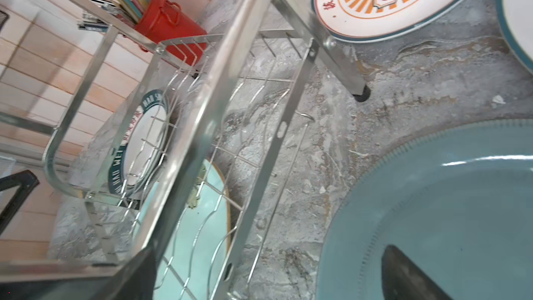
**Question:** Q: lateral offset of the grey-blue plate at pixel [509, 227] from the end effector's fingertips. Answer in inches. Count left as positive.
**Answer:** -5.4

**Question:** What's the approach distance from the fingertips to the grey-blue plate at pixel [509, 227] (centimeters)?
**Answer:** 3.7

